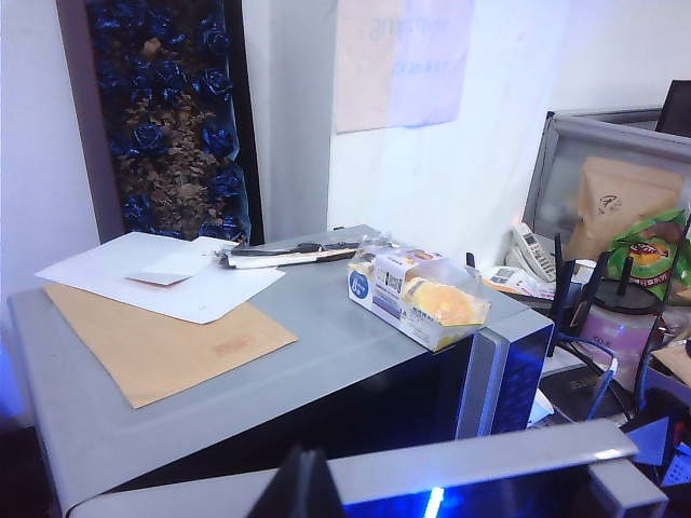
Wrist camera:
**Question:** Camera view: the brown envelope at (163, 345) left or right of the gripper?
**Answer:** Left, that's it.

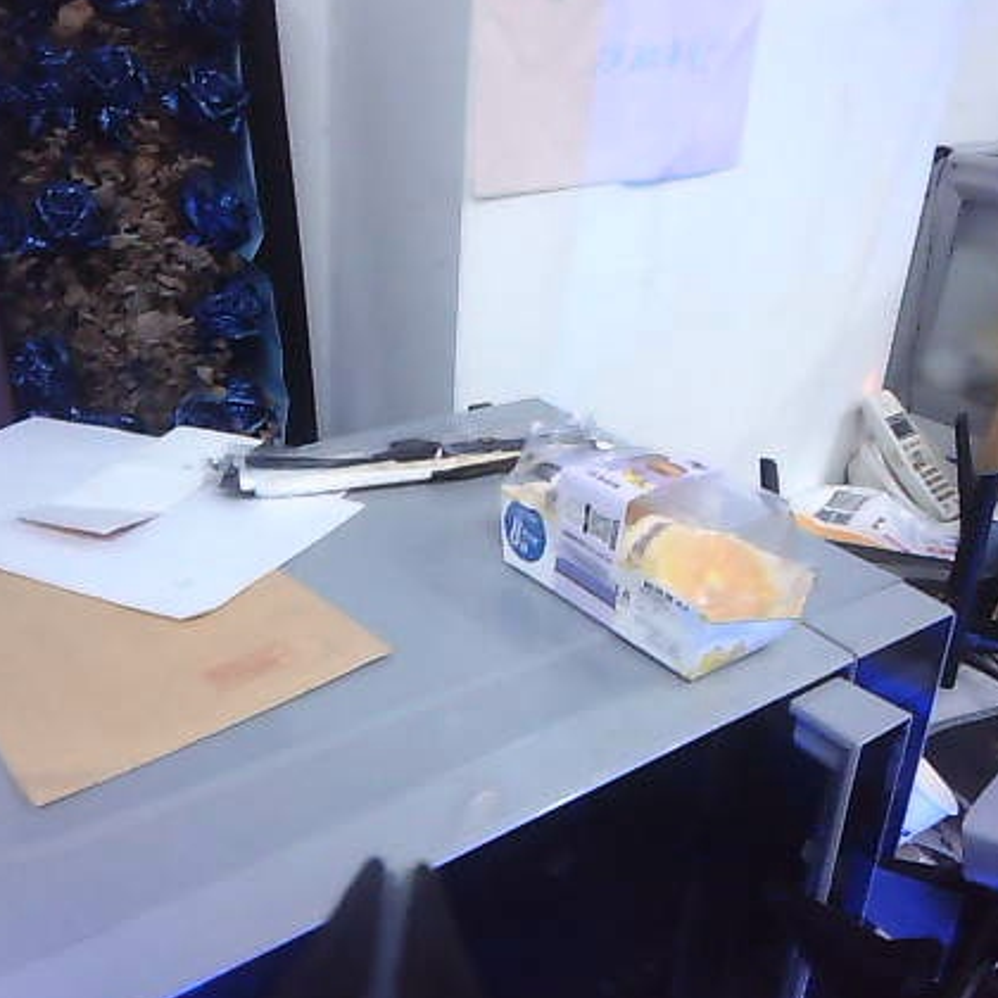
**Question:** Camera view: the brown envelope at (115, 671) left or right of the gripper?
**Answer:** Left, that's it.

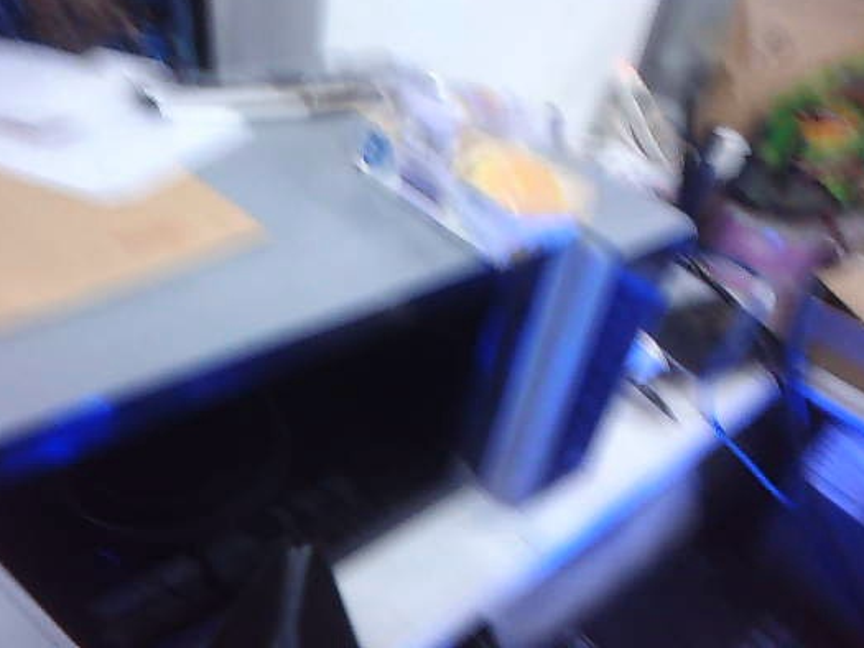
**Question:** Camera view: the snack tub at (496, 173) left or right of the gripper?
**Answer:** Right, that's it.

